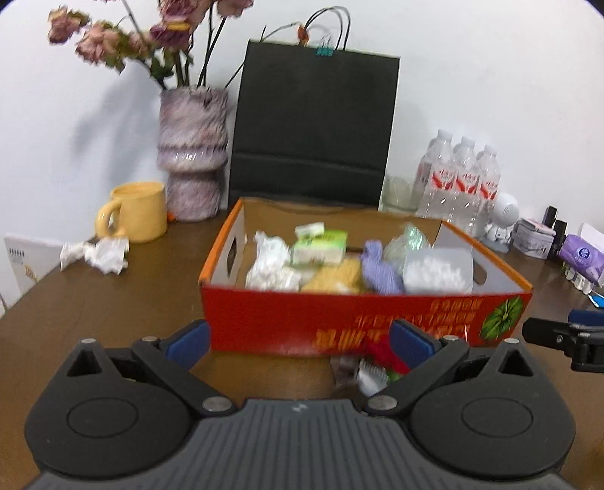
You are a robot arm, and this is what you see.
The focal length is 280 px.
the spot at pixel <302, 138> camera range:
42.3 centimetres
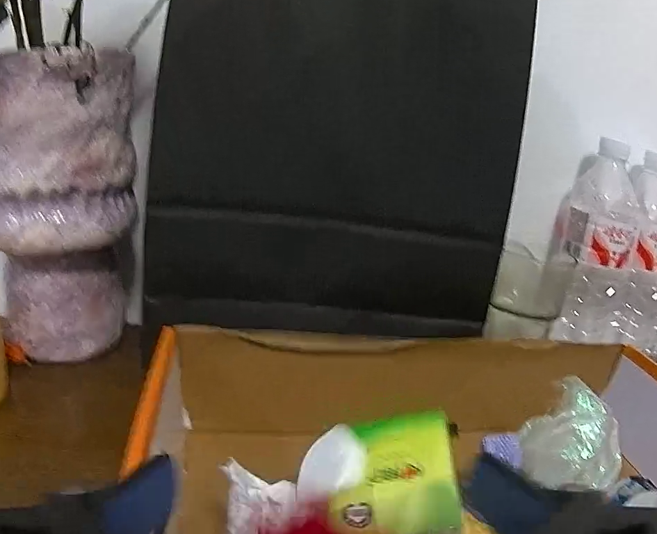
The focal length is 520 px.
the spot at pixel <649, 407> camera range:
30.8 centimetres
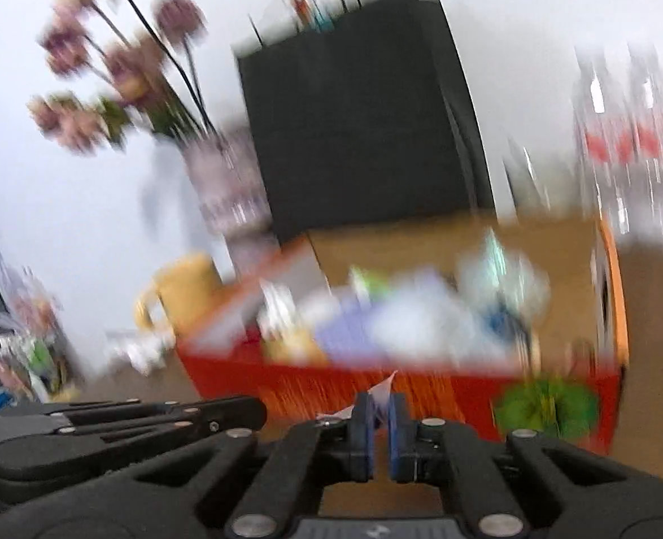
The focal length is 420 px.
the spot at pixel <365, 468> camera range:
8.7 centimetres
